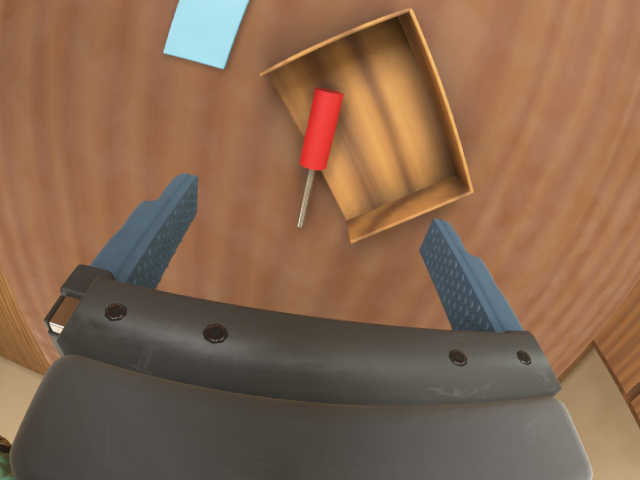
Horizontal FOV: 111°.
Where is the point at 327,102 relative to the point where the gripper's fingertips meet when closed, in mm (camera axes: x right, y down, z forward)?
(7, -85, 67)

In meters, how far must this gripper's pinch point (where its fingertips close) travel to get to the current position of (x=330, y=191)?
0.138

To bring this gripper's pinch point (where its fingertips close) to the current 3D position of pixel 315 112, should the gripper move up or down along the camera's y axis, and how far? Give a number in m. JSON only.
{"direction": "up", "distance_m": 0.080}

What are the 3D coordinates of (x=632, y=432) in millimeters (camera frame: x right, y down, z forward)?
(2045, 1260, 1201)

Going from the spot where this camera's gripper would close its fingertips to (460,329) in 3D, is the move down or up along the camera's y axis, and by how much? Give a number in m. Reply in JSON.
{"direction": "down", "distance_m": 0.045}

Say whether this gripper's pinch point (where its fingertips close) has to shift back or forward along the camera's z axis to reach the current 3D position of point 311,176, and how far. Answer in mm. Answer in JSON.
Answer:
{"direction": "forward", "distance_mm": 107}

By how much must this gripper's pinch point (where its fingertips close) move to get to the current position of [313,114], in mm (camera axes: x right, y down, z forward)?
(-3, -79, 75)

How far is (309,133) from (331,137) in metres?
0.017

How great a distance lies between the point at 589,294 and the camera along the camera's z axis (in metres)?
0.378

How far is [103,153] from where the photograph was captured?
25.6 cm

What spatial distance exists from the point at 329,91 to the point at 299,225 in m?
0.116

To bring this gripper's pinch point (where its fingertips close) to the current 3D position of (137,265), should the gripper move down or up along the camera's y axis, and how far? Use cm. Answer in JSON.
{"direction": "down", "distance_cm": 1.9}

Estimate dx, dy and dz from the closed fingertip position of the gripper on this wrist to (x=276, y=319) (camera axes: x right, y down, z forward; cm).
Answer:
(-0.7, 2.8, -8.8)

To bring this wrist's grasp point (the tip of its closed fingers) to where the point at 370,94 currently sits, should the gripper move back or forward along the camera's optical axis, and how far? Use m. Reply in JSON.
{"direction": "forward", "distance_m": 0.084}

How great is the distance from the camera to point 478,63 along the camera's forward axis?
222 mm

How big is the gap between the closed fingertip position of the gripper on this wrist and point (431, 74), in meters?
0.140

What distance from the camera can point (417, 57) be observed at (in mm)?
212

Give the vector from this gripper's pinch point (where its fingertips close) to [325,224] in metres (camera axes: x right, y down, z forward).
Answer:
(0.007, -0.002, 0.152)

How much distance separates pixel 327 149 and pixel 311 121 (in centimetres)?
2.5

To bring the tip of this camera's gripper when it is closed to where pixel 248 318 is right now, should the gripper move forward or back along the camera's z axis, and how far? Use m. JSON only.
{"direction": "back", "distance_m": 0.089}
